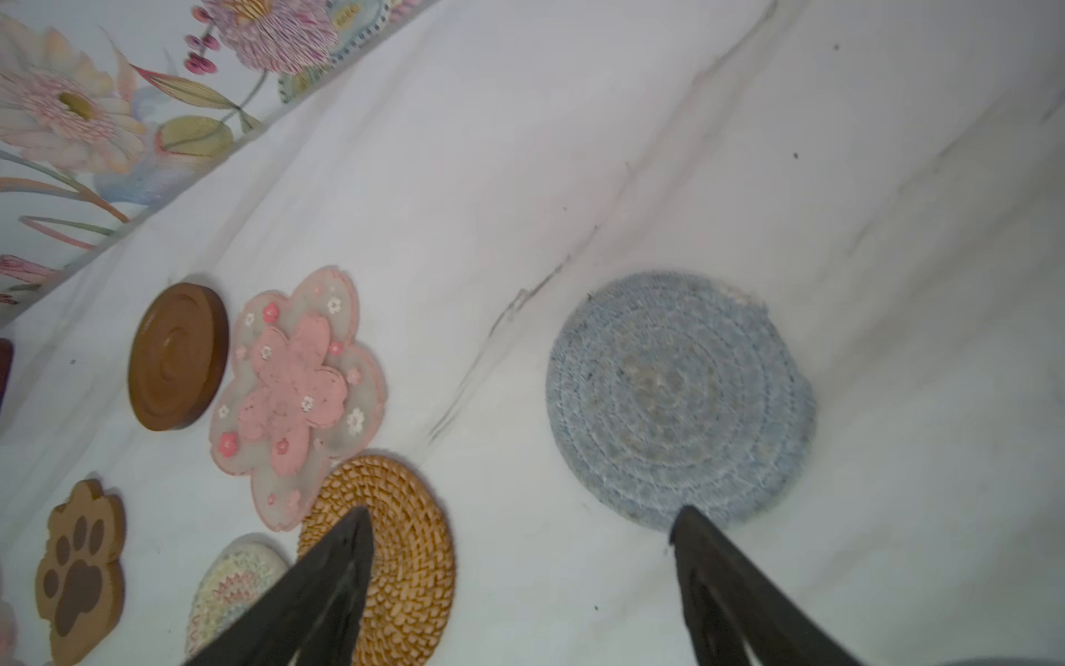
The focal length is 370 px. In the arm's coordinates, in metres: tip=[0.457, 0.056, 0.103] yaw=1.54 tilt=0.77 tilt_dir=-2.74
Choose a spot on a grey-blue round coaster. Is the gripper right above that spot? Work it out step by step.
Grey-blue round coaster: at (682, 408)
Going straight down, the gripper lands at: (584, 470)
Gap right in the image ≈ 0.045 m
Gap up in the image ≈ 0.026 m
Image right, in the arm's axes = (cos(yaw), sin(yaw)) = (cos(1.54), sin(1.54)) = (0.031, 1.000)
Image up, in the arm's axes = (-sin(yaw), cos(yaw)) = (-1.000, 0.031)
Move = gap right × image right + gap up × image up = 0.045 × (0.031, 1.000) + 0.026 × (-1.000, 0.031) = (-0.025, 0.046) m
New position = tip + move = (0.457, 0.056) + (-0.025, 0.046) = (0.432, 0.102) m
Length of the move = √((-0.025)² + 0.046²) = 0.052 m
Lined up (within 0.02 m)? 0.052 ≥ 0.02, so no
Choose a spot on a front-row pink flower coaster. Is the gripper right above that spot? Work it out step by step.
Front-row pink flower coaster: at (301, 403)
Going straight down, the gripper lands at: (584, 470)
Gap right in the image ≈ -0.186 m
Gap up in the image ≈ 0.029 m
Image right, in the arm's axes = (cos(yaw), sin(yaw)) = (cos(1.54), sin(1.54)) = (0.031, 1.000)
Image up, in the arm's axes = (-sin(yaw), cos(yaw)) = (-1.000, 0.031)
Move = gap right × image right + gap up × image up = -0.186 × (0.031, 1.000) + 0.029 × (-1.000, 0.031) = (-0.035, -0.185) m
New position = tip + move = (0.457, 0.056) + (-0.035, -0.185) = (0.422, -0.129) m
Length of the move = √((-0.035)² + (-0.185)²) = 0.188 m
Lined up (within 0.02 m)? 0.188 ≥ 0.02, so no
